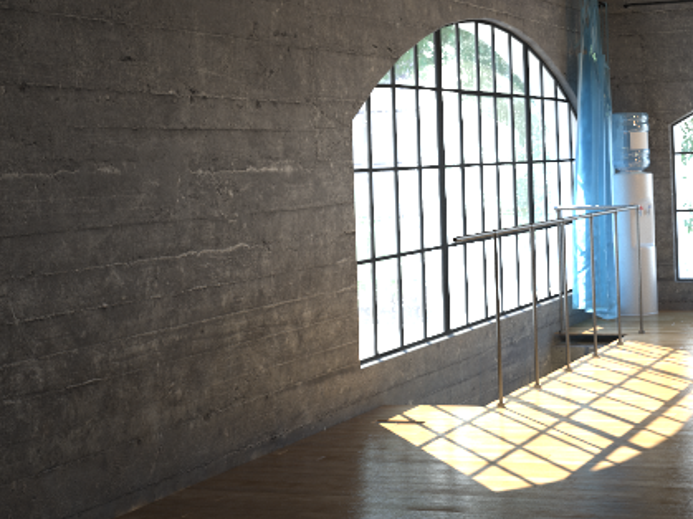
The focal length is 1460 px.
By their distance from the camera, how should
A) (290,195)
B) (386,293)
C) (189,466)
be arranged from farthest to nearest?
(386,293) > (290,195) > (189,466)

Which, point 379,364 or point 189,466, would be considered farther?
point 379,364

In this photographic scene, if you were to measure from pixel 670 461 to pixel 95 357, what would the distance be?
2.16 m

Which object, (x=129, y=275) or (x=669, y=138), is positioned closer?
(x=129, y=275)

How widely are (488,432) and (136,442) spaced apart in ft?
5.53

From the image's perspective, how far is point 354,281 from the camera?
694cm

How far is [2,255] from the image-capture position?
4.68 m

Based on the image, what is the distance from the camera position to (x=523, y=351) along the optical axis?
29.9 ft

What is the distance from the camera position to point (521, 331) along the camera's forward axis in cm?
910

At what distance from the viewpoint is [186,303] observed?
5619 millimetres

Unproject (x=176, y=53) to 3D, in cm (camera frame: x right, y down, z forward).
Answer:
(-63, -77, 555)

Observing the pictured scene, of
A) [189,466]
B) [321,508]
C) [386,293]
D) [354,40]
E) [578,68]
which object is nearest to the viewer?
[321,508]

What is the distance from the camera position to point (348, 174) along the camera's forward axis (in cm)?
687

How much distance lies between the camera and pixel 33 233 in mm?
4814

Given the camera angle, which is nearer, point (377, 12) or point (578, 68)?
point (377, 12)

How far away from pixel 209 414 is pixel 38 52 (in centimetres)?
164

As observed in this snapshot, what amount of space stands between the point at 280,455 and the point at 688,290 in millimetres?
5302

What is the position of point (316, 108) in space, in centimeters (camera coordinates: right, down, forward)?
(-13, -68, 658)

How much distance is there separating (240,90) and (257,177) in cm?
37

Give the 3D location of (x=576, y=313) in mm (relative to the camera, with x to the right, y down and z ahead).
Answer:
(1603, 379, 10156)

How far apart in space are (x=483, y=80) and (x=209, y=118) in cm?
2541

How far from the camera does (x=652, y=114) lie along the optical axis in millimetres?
10631

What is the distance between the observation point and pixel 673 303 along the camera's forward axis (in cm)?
1068
